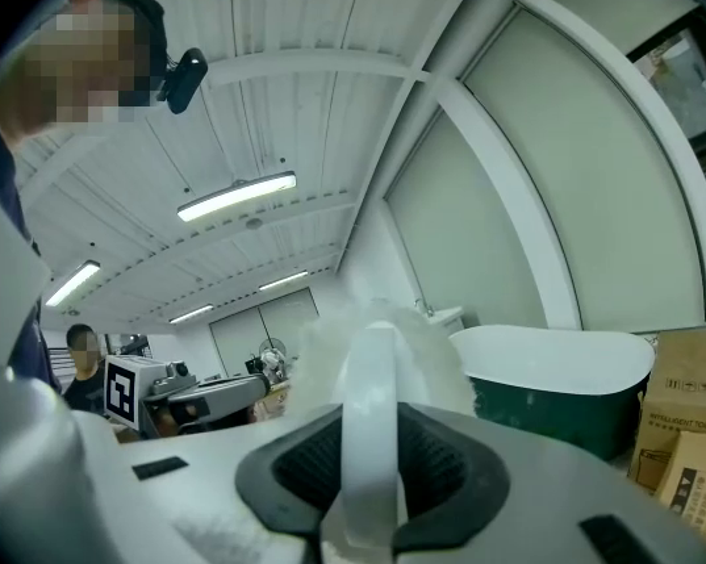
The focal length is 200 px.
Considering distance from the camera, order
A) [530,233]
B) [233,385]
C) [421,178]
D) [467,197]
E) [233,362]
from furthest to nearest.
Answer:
[233,362], [421,178], [467,197], [530,233], [233,385]

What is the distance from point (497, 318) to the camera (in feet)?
4.830

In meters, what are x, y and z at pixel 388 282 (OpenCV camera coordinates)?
(0.557, -0.003, 3.096)

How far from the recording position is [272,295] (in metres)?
5.213

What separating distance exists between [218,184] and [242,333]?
13.414 ft

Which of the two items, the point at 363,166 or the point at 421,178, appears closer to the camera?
the point at 421,178

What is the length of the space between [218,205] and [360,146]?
5.300 feet

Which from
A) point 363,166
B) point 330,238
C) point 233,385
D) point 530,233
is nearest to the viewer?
point 233,385

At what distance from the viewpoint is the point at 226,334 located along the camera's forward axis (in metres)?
4.760

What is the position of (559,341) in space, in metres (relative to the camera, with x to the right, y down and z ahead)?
(1.280, 0.349, 0.819)

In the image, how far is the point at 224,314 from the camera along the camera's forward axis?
4902 mm

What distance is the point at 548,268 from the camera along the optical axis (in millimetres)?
875

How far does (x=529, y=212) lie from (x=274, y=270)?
4363 mm

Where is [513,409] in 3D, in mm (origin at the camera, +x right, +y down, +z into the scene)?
(763, 612, 658)

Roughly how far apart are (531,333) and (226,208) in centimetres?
323.8

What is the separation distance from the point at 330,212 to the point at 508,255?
2.696 m

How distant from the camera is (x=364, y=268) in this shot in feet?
12.903

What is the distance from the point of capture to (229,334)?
187.89 inches

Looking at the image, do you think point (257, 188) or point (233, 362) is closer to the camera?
point (257, 188)

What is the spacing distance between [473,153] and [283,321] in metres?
5.129

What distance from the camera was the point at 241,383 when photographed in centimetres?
17.6

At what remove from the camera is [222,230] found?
94.49 inches

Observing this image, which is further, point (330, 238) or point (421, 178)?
point (330, 238)
